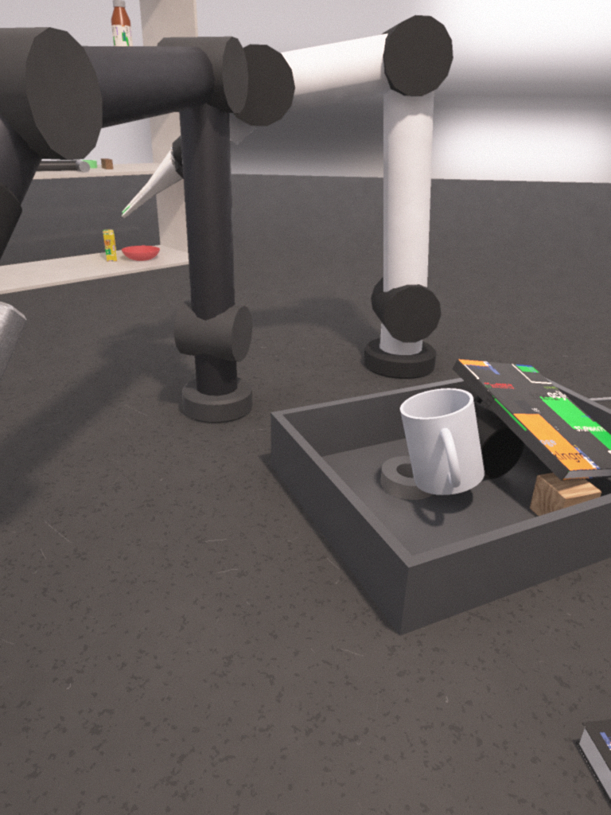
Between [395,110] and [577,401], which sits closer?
[577,401]

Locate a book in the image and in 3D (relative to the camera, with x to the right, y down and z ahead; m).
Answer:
[542, 418], at (0.274, 0.012, 0.679)

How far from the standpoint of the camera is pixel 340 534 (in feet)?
1.90

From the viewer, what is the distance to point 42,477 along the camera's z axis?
0.71 metres

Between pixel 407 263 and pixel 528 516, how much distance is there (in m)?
0.46

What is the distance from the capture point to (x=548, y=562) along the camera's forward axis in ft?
1.81

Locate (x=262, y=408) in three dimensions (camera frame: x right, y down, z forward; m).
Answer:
(-0.066, 0.002, 0.891)

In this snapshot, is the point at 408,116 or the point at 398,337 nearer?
the point at 408,116

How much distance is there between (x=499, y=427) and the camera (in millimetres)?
689

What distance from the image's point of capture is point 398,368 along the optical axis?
994 millimetres

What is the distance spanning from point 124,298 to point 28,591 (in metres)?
1.00

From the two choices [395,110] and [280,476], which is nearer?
[280,476]

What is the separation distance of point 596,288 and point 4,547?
5.127 ft

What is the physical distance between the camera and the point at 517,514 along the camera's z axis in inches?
25.84

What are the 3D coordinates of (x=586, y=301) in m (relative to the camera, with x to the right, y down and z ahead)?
(0.711, -0.269, 1.480)

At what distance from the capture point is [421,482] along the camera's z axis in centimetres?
65.1

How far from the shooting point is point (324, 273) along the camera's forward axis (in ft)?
5.56

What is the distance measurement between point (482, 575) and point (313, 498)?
0.19 meters
